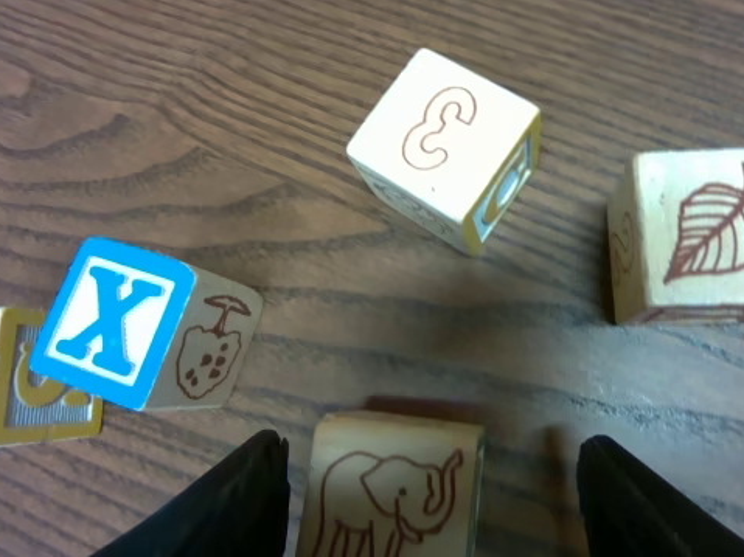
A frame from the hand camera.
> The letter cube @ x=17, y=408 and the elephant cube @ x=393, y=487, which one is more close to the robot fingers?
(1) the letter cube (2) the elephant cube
2
